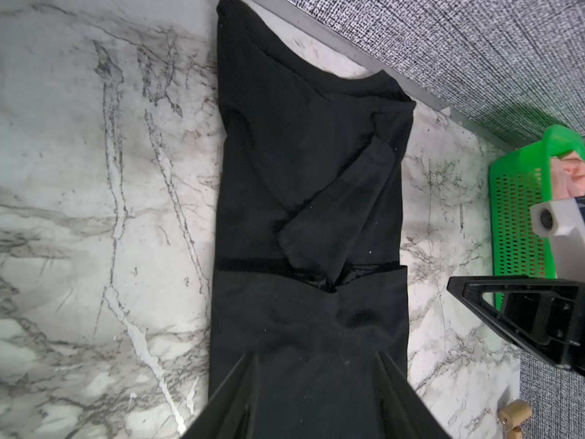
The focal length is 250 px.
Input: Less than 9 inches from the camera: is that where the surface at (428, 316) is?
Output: No
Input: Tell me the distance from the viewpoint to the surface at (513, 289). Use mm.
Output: 195 millimetres
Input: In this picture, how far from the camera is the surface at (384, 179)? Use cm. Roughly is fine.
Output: 27 centimetres
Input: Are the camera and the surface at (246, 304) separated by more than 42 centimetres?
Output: No
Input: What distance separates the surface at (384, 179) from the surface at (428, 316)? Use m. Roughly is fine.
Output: 0.21 metres
